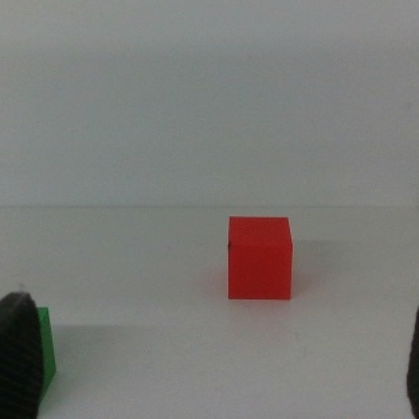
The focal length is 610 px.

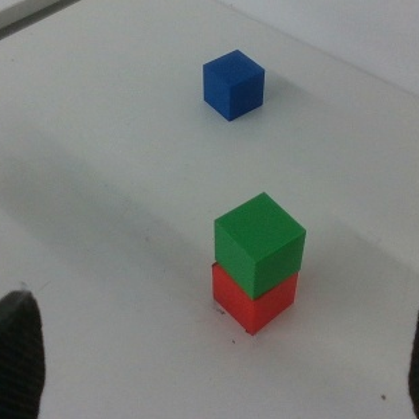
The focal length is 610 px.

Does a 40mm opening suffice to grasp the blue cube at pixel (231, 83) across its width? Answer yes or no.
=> No.
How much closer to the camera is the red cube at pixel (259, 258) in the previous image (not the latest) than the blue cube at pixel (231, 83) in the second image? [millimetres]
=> 189mm.
